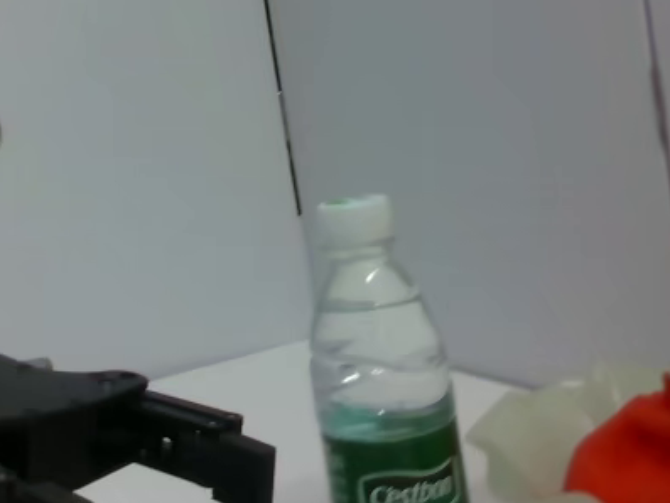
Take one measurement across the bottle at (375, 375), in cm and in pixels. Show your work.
Real span ≈ 5.7 cm
Opposite edges: (312, 385), (447, 364)
Span in the image = sqrt((447 - 312)^2 + (385 - 364)^2) = 137 px
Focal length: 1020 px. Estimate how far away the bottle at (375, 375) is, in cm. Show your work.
Distance = focal length * real span / span in the image = 1020 * 5.7 / 137 = 42.4 cm
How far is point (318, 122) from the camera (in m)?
0.88
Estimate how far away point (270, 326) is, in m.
0.92
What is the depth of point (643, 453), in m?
0.43
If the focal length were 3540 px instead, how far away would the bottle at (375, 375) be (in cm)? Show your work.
Distance = focal length * real span / span in the image = 3540 * 5.7 / 137 = 147.3 cm
